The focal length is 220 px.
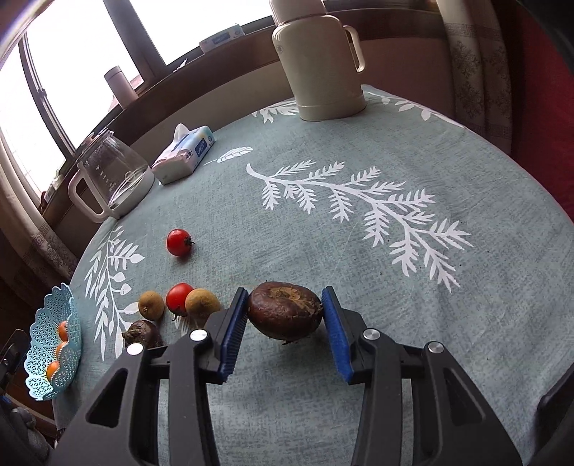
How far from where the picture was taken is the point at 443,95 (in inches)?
21.12

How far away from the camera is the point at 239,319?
96 mm

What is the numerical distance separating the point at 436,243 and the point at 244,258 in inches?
5.99

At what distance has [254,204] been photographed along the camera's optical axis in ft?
0.755

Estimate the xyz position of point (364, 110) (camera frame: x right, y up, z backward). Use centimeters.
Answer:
(12.9, 20.5, -30.1)

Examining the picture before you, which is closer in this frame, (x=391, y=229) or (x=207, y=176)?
(x=391, y=229)

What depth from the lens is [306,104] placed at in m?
0.322

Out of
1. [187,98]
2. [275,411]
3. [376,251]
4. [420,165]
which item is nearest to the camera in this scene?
[275,411]

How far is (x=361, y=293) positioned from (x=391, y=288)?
0.065 feet

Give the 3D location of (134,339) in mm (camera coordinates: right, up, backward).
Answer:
(-129, -88, -142)

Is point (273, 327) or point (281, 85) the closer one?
point (273, 327)

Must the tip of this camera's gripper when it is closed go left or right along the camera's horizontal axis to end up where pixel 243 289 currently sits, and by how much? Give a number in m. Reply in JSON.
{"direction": "left", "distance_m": 0.023}

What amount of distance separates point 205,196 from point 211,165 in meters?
0.093

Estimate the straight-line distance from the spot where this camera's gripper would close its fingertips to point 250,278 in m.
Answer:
0.052

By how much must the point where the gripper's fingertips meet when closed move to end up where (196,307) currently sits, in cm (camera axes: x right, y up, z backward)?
(-6.7, -1.5, -1.9)

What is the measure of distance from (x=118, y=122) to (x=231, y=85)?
387mm

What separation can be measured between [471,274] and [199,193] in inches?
12.36

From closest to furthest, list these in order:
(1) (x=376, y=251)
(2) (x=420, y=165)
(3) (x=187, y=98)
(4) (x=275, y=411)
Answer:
(4) (x=275, y=411) → (1) (x=376, y=251) → (2) (x=420, y=165) → (3) (x=187, y=98)

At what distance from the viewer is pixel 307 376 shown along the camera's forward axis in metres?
0.109

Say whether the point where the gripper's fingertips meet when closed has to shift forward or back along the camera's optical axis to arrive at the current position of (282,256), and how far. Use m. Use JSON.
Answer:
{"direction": "forward", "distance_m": 0.044}

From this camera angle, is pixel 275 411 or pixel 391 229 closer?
pixel 275 411

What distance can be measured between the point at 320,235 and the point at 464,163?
168 millimetres

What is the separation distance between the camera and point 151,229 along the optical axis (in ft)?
0.937

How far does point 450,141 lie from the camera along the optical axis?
182 mm

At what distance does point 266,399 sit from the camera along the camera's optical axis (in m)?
0.106

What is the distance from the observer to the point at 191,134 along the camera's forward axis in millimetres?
392

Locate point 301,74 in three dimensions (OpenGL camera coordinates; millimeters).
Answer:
(26, 254, -278)
